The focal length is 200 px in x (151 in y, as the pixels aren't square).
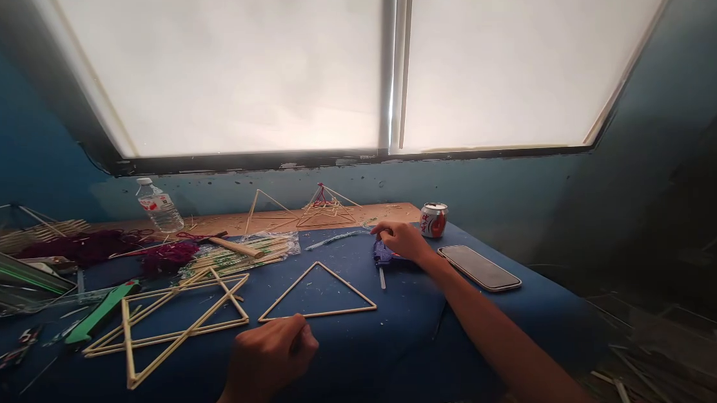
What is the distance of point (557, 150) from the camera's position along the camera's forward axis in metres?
0.956

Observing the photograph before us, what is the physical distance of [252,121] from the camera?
66.7cm

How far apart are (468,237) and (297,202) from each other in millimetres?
640

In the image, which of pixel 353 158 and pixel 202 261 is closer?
pixel 202 261

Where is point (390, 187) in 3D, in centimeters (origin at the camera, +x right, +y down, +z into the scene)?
(13.8, -8.2, 89.5)

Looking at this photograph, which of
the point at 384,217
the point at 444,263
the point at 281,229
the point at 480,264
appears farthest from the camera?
the point at 384,217

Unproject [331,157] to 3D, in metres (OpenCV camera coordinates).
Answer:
(-0.103, -0.224, 0.783)

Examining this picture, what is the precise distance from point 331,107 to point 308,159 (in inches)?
9.64

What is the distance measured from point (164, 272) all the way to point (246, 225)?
0.271m

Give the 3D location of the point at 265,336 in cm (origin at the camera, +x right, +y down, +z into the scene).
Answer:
(-10.9, 20.9, 23.2)

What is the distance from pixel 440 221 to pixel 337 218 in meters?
0.318

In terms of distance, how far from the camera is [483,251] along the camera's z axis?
1.568 feet

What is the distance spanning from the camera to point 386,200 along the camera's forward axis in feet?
3.066

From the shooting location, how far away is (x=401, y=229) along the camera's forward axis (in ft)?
1.258

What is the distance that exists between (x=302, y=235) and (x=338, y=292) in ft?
0.836

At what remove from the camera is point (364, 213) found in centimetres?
74.5

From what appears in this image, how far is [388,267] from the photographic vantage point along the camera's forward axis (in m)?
0.419

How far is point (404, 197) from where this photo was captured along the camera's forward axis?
934 mm

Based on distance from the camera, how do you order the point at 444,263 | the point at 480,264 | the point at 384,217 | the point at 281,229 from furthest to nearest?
the point at 384,217, the point at 281,229, the point at 480,264, the point at 444,263

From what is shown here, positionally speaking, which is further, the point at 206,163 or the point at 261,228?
the point at 206,163

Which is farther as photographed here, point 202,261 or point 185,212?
point 185,212

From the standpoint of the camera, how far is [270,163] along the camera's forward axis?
0.753m

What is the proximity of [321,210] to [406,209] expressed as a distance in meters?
0.332
